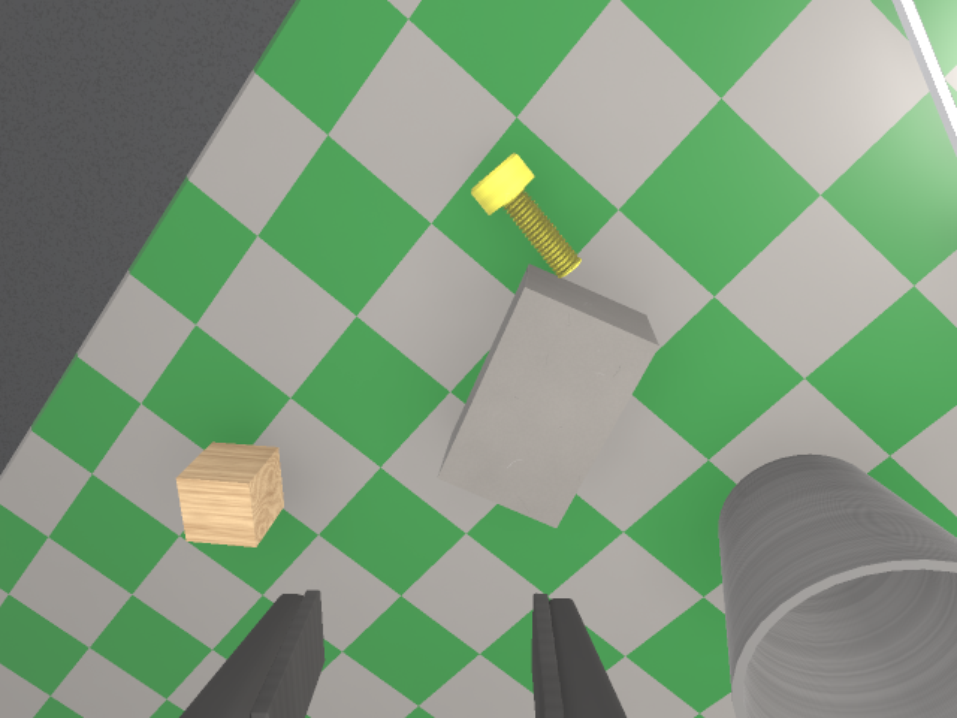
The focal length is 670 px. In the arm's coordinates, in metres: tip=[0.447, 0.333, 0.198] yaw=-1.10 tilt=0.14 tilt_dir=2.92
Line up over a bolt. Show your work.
Bolt: pixel (524, 211)
Where the gripper would land: (490, 372)
Offset right in the picture ≈ 0.009 m
Offset up in the picture ≈ 0.048 m
Picture right, in the arm's axes = (cos(yaw), sin(yaw)) = (cos(-1.10), sin(-1.10)) = (0.454, -0.891)
Picture up, in the arm's axes = (-sin(yaw), cos(yaw)) = (0.891, 0.454)
Move = offset right · picture right + offset up · picture up = 0.009 · (0.454, -0.891) + 0.048 · (0.891, 0.454) = (0.047, 0.014) m
New position = tip + move = (0.447, 0.333) + (0.047, 0.014) = (0.494, 0.347) m
Distance to move = √(0.047² + 0.014²) = 0.049 m
Already lined up (within 0.02 m)? 0.049 ≥ 0.02, so no
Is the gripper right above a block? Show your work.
Block: pixel (548, 397)
Where the gripper would land: (490, 372)
Offset right in the picture ≈ 0.019 m
Offset up in the picture ≈ -0.007 m
Picture right, in the arm's axes = (cos(yaw), sin(yaw)) = (cos(-1.10), sin(-1.10)) = (0.454, -0.891)
Picture up, in the arm's axes = (-sin(yaw), cos(yaw)) = (0.891, 0.454)
Move = offset right · picture right + offset up · picture up = 0.019 · (0.454, -0.891) + (-0.007) · (0.891, 0.454) = (0.002, -0.020) m
New position = tip + move = (0.447, 0.333) + (0.002, -0.020) = (0.449, 0.313) m
Distance to move = √(0.002² + (-0.020)²) = 0.02010 m
Lined up (within 0.02 m)? 0.02010 ≥ 0.02, so no
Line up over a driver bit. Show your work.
Driver bit: pixel (929, 66)
Where the gripper would land: (490, 372)
Offset right in the picture ≈ 0.125 m
Offset up in the picture ≈ 0.090 m
Picture right, in the arm's axes = (cos(yaw), sin(yaw)) = (cos(-1.10), sin(-1.10)) = (0.454, -0.891)
Picture up, in the arm's axes = (-sin(yaw), cos(yaw)) = (0.891, 0.454)
Move = offset right · picture right + offset up · picture up = 0.125 · (0.454, -0.891) + 0.090 · (0.891, 0.454) = (0.137, -0.071) m
New position = tip + move = (0.447, 0.333) + (0.137, -0.071) = (0.584, 0.262) m
Distance to move = √(0.137² + (-0.071)²) = 0.154 m
Already lined up (within 0.02 m)? 0.154 ≥ 0.02, so no
